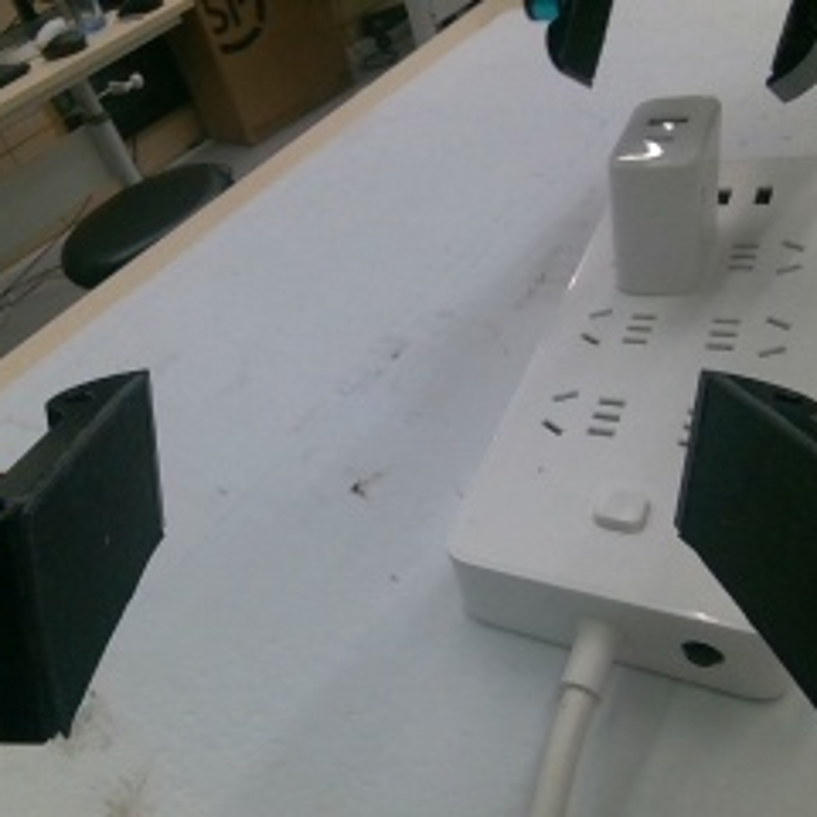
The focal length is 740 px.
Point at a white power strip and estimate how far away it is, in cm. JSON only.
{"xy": [566, 549], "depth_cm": 19.0}
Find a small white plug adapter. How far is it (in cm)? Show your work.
Location: (668, 151)
Endpoints: (661, 295), (666, 101)
Span in pixels = √((666 − 661)² + (295 − 101)²) = 194 px
Actual span ≈ 6.3 cm
Distance from the camera = focal length × actual span / span in pixels = 740 × 6.3 / 194 = 24.0 cm
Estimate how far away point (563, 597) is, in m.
0.19
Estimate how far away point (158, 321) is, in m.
0.41
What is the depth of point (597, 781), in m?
0.18
